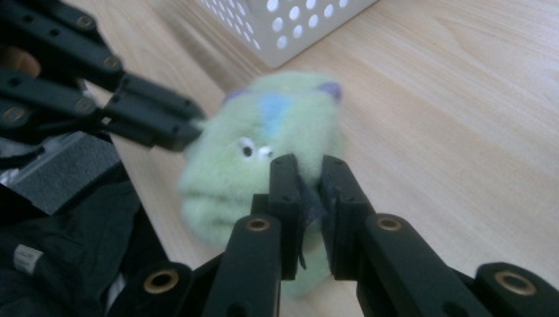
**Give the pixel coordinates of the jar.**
jar not visible

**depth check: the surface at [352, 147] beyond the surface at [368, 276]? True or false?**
true

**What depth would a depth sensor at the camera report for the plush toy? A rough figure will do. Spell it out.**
four inches

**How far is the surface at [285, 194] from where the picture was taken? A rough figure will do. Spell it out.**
three inches

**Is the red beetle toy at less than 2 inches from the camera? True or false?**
not found

